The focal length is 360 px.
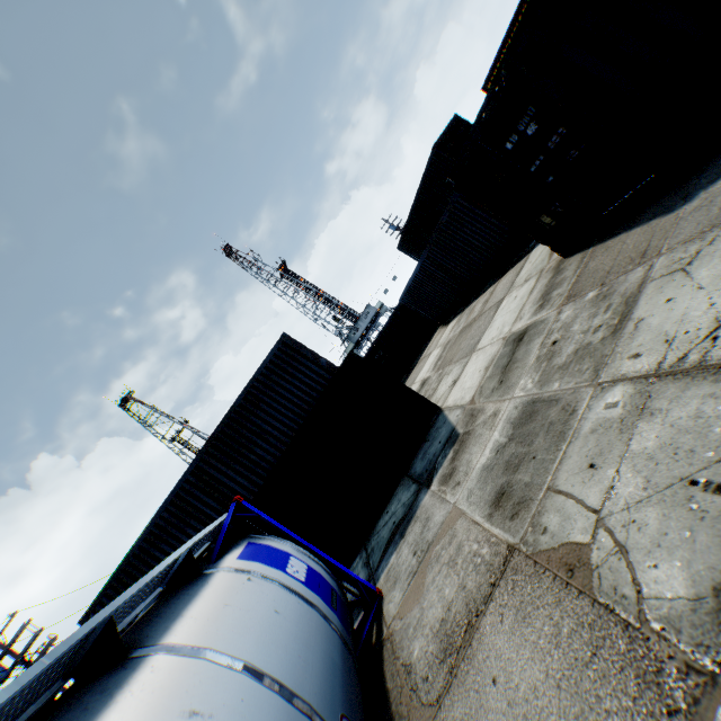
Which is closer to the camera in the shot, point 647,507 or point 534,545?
point 647,507

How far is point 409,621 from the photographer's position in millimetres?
4805

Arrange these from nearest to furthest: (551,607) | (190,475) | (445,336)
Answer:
(551,607) < (190,475) < (445,336)

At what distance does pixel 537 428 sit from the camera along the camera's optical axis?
15.3 feet

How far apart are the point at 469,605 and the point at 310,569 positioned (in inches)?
98.9

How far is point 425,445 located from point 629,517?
6.59 meters

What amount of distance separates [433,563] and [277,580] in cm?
217

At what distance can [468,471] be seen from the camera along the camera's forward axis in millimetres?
5883

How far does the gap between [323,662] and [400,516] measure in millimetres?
4324

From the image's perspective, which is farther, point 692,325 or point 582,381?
point 582,381

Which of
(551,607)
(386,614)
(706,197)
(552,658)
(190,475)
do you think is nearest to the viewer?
(552,658)

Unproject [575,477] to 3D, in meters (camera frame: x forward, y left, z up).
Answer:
(3.51, -2.09, -1.14)

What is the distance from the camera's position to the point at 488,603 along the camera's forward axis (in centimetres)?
360

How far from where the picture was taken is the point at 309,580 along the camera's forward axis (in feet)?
16.5

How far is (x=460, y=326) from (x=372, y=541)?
958 centimetres

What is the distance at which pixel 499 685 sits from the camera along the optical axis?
2.91 metres

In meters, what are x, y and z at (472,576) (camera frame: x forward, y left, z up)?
(4.10, -1.28, -2.45)

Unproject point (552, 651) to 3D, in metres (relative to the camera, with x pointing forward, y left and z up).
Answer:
(2.65, -1.41, -2.14)

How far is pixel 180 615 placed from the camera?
3.36 meters

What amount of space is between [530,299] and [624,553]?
6.66 metres

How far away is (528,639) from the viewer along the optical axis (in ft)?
9.54

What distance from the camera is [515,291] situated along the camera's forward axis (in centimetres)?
998

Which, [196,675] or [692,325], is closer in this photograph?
[196,675]
